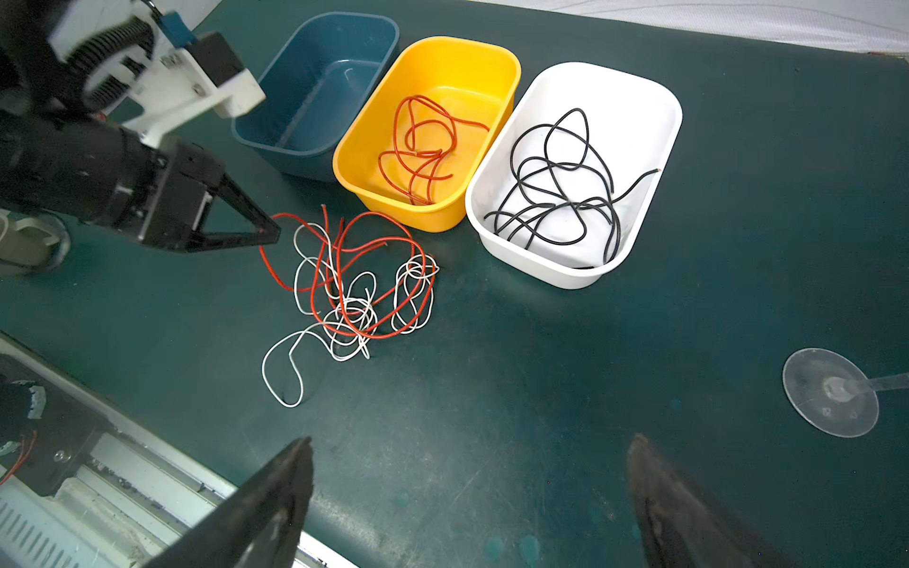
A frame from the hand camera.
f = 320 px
> If I'm the end effector, what's the offset to the white bin at (632, 109) from my fingertips in inches?
8.0 right; 3.4 up; 14.5 forward
